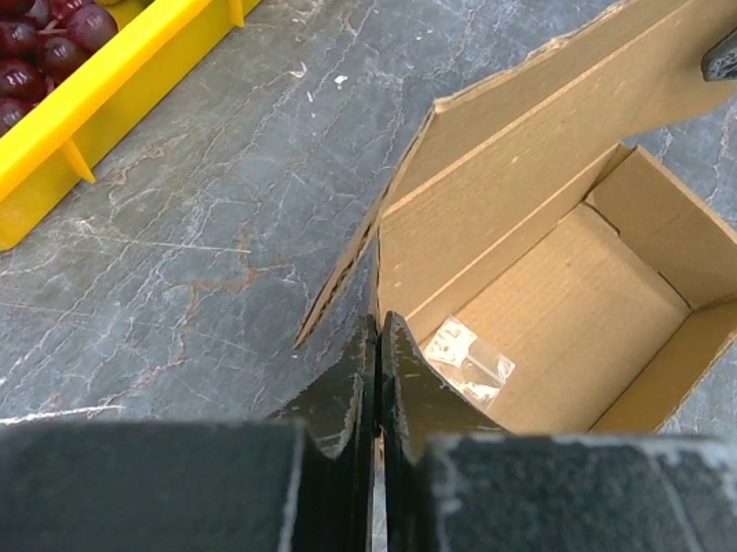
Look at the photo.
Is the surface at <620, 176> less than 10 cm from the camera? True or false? false
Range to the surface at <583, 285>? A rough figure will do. 29 cm
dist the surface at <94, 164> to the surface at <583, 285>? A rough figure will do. 26 cm
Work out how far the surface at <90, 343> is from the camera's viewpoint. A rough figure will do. 24 cm
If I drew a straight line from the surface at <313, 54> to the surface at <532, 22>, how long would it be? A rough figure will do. 16 cm
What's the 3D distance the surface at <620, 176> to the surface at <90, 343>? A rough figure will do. 27 cm
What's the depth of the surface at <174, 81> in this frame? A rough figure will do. 29 cm
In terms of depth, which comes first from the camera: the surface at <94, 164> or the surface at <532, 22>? the surface at <94, 164>
